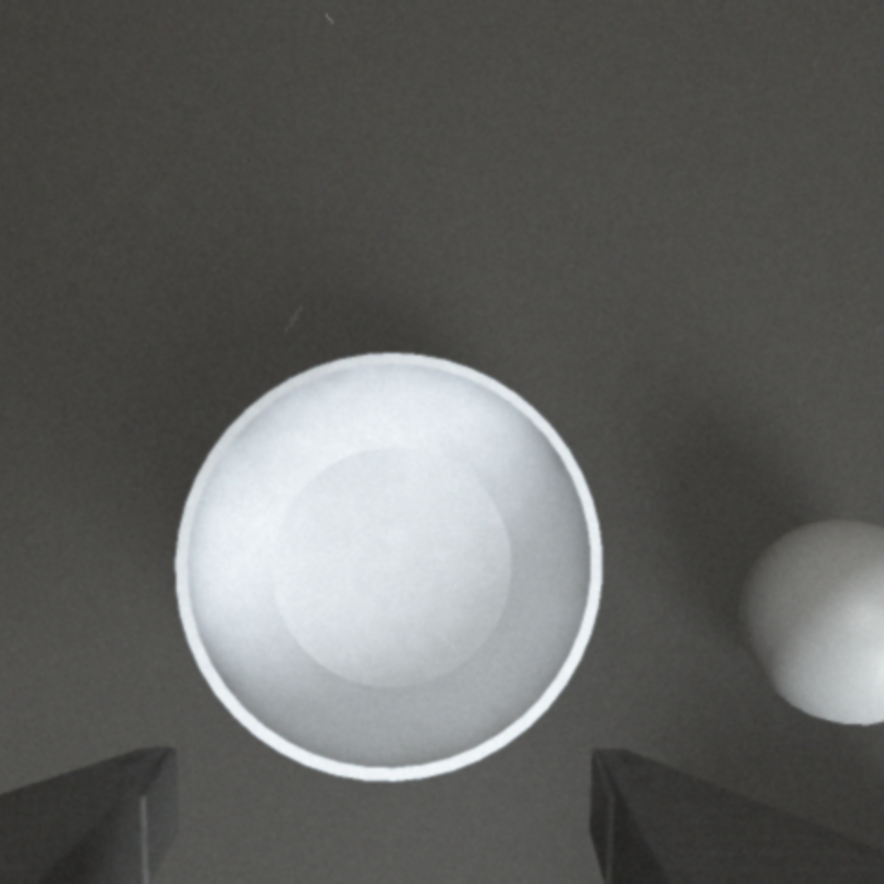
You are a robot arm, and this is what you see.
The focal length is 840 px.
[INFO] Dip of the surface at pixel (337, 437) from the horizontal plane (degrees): 36°
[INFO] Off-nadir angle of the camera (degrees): 14°
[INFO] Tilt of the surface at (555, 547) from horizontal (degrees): 47°
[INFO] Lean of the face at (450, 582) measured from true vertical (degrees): 90°
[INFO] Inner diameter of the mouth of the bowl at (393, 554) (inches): 3 in
